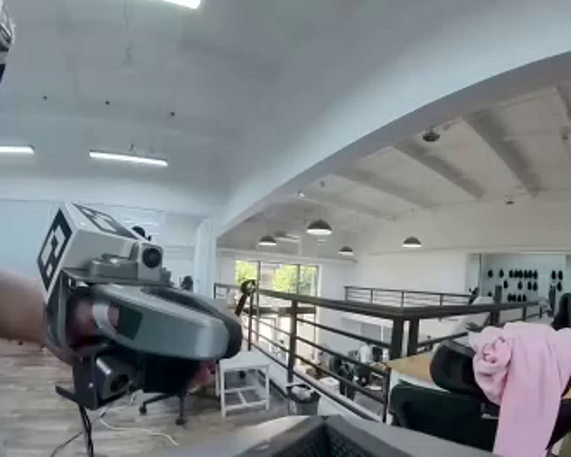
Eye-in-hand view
shallower of point (413, 261) and the pink garment near (528, 385): The pink garment near (528, 385).
depth excess of point (290, 207) over point (135, 314): 6.24 m.
est. distance point (508, 378) to the pink garment near (528, 385): 0.04 m.
